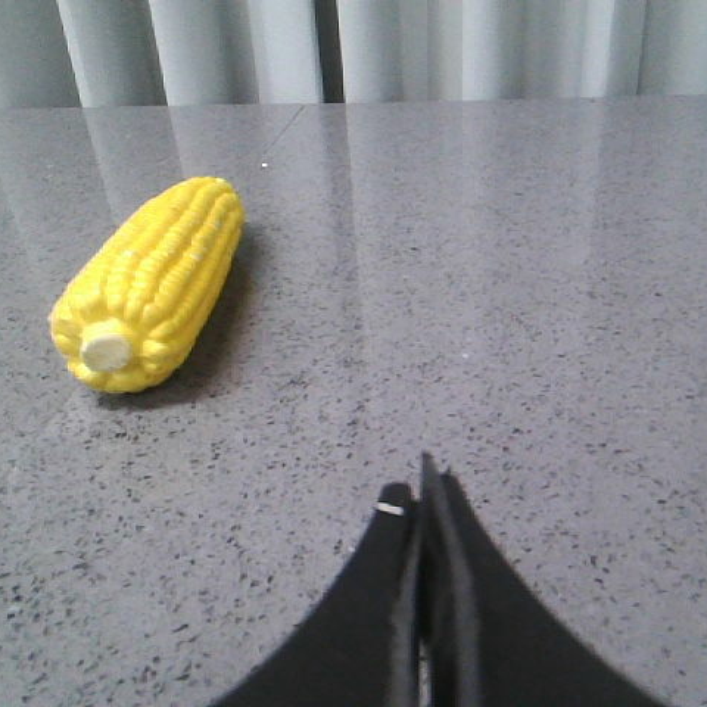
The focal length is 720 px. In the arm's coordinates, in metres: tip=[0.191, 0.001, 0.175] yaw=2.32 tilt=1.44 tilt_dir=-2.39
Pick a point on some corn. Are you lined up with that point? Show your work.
Corn: at (148, 287)
Spot straight below the gripper: below the image
Offset right in the image ≈ -0.098 m
Offset up in the image ≈ 0.147 m
Image right, in the arm's axes = (cos(yaw), sin(yaw)) = (cos(2.32), sin(2.32)) = (-0.681, 0.732)
Image up, in the arm's axes = (-sin(yaw), cos(yaw)) = (-0.732, -0.681)
Move = offset right × image right + offset up × image up = -0.098 × (-0.681, 0.732) + 0.147 × (-0.732, -0.681) = (-0.041, -0.172) m
Goal = tip + move = (0.191, 0.001) + (-0.041, -0.172) = (0.150, -0.171) m
Distance to move = √((-0.041)² + (-0.172)²) = 0.177 m
Lined up (within 0.02 m)? 0.177 ≥ 0.02, so no
